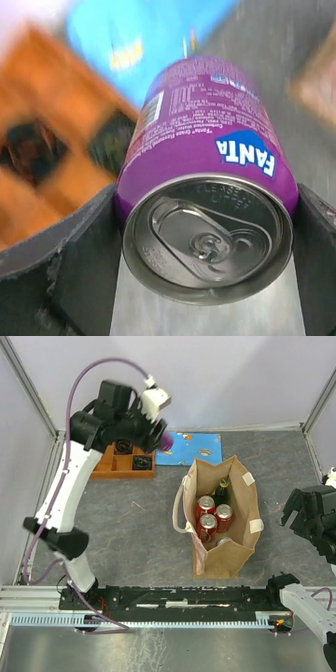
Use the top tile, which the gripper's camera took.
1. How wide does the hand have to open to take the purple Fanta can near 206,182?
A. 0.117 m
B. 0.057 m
B. 0.057 m
